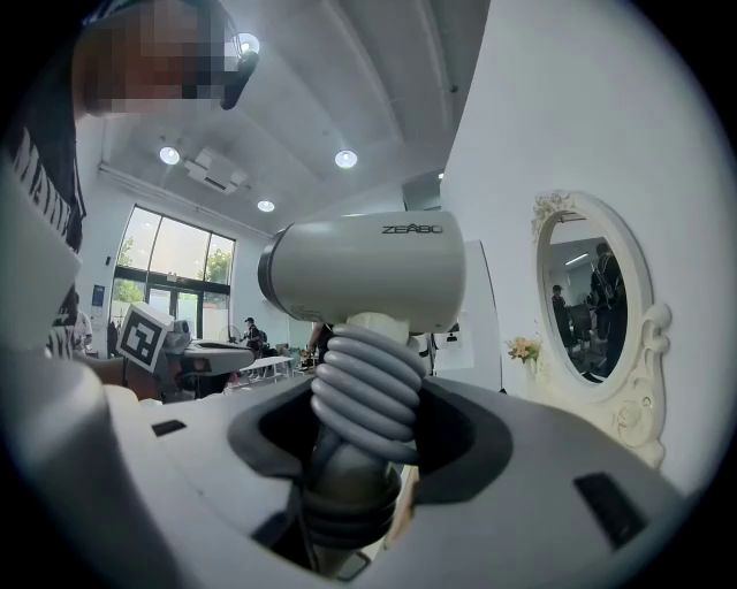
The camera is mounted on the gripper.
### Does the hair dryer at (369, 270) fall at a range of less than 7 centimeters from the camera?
Nope.

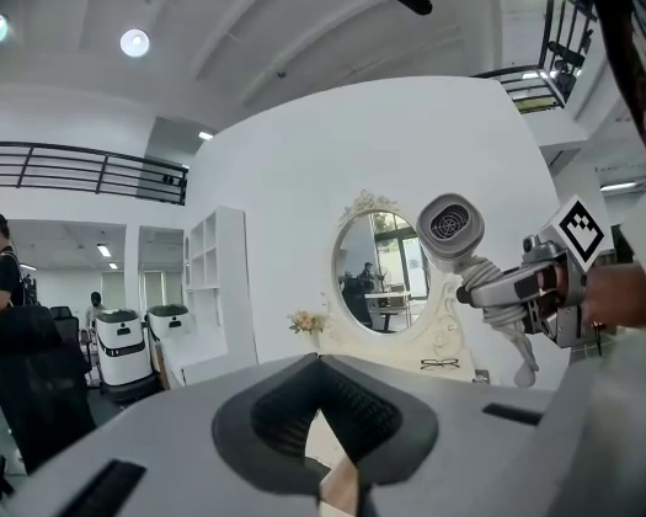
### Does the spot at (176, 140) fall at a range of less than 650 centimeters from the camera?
Yep.

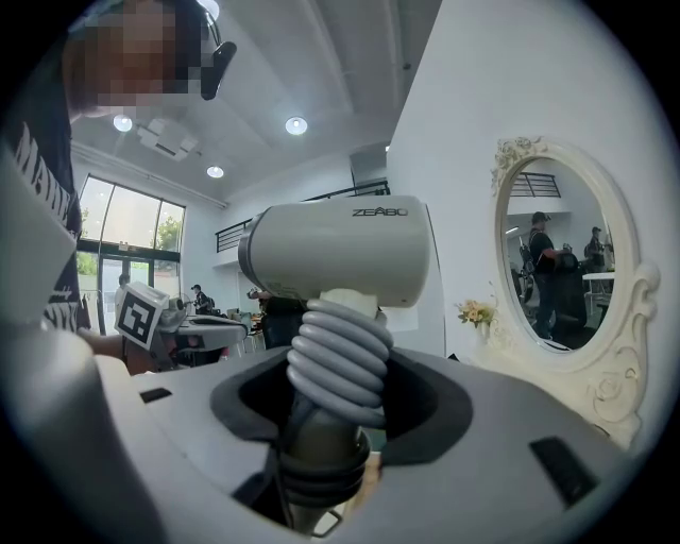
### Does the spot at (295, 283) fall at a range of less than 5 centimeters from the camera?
Nope.

